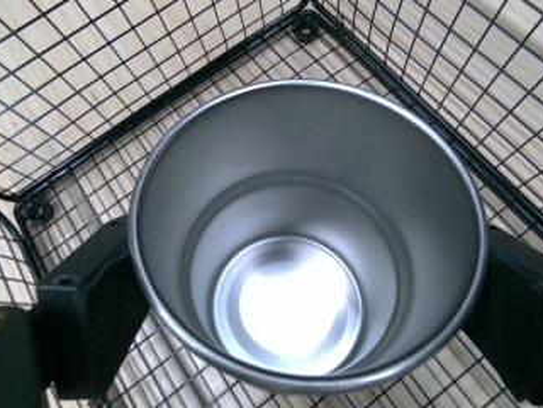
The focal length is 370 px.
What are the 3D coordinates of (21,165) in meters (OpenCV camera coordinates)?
(-0.144, -0.022, 0.206)

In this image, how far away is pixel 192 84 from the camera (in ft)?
0.674

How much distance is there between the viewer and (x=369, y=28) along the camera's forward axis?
0.684ft

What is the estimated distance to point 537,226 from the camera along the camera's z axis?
6.69 inches

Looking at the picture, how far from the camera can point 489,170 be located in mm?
178

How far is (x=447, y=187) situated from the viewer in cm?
8.0

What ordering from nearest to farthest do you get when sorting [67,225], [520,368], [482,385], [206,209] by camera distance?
[520,368], [206,209], [482,385], [67,225]

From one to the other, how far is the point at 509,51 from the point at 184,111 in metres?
0.179

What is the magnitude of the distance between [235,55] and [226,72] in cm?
1.1

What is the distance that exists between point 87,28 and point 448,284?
0.841 feet

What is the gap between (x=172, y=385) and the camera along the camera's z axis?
0.164 meters

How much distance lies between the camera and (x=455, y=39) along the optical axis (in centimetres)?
20.4

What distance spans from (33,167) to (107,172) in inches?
1.83

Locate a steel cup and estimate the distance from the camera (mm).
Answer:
(299, 170), 104 mm

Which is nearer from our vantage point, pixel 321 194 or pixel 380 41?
pixel 321 194

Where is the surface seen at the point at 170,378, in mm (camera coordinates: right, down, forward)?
(-46, 79, 165)

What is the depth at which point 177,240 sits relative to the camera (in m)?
0.088

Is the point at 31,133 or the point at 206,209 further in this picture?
the point at 31,133
